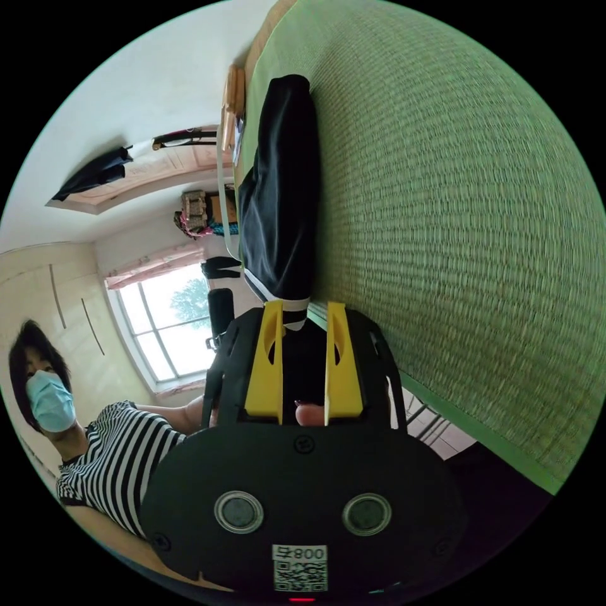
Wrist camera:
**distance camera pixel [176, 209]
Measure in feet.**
Its depth is about 6.0 feet.

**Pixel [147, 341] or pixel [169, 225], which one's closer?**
Pixel [169, 225] is nearer the lens.

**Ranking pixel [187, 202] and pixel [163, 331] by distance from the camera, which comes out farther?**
Looks like pixel [163, 331].

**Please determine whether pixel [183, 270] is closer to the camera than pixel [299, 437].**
No

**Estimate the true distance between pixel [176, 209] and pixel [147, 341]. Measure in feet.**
They're about 8.0 feet apart.

